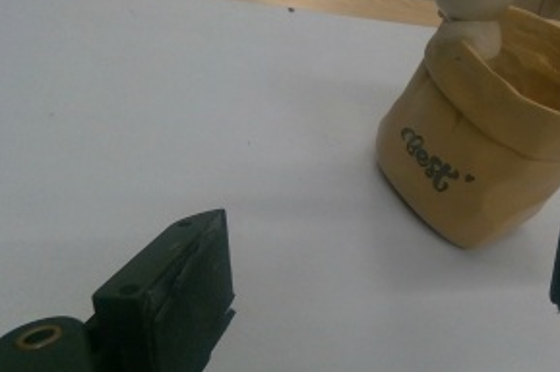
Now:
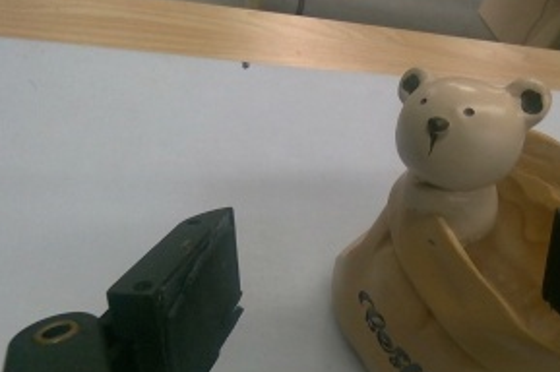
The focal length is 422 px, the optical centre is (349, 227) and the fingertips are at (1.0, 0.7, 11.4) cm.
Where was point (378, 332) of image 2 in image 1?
[417, 152]
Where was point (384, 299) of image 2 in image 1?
[422, 123]
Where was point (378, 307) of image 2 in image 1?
[418, 131]
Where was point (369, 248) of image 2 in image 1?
[409, 94]
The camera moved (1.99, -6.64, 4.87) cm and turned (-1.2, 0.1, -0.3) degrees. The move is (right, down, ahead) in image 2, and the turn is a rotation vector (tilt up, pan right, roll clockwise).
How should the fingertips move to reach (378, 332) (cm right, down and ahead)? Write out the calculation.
Same point in image 1: (417, 152)
Lens distortion: small
Corrected for the turn = (417, 152) rotated by (1.2, -0.1, 0.3) degrees = (417, 143)
Disparity in y = 143 - 332 = -189 px
Pixels from centre = 143 - 227 = -84 px
Depth = (focal length · move down - pixels from centre · move ahead) / disparity = (422 · (-6.64) - (-84) · 4.87) / (-189) = (-2802.08 - (-409.08)) / (-189) = -2393 / (-189) = 12.7 cm
Right of the camera = (x - centre x) · depth / focal length = (378 - 349) · 12.7 / 422 = 0.9 cm
Down from the camera = (y - centre y) · depth / focal length = (332 - 227) · 12.7 / 422 = 3.2 cm
From the fingertips = (right, down, depth) - fingertips = (0.9, 3.2, 12.7) - (1.0, 0.7, 11.4) = (-0.1, 2.5, 1.3) cm
Is that point where the fingertips would close? no
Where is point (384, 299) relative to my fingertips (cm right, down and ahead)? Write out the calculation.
Same point in image 1: (422, 123)
Lens distortion: small
Corrected for the turn = (422, 123) rotated by (1.2, -0.1, 0.3) degrees = (422, 114)
Disparity in y = 114 - 299 = -185 px
Pixels from centre = 114 - 227 = -113 px
Depth = (focal length · move down - pixels from centre · move ahead) / disparity = (422 · (-6.64) - (-113) · 4.87) / (-185) = (-2802.08 - (-550.31)) / (-185) = -2251.77 / (-185) = 12.2 cm
Right of the camera = (x - centre x) · depth / focal length = (384 - 349) · 12.2 / 422 = 1.0 cm
Down from the camera = (y - centre y) · depth / focal length = (299 - 227) · 12.2 / 422 = 2.1 cm
From the fingertips = (right, down, depth) - fingertips = (1.0, 2.1, 12.2) - (1.0, 0.7, 11.4) = (0.0, 1.4, 0.8) cm
Is that point where the fingertips would close? maybe
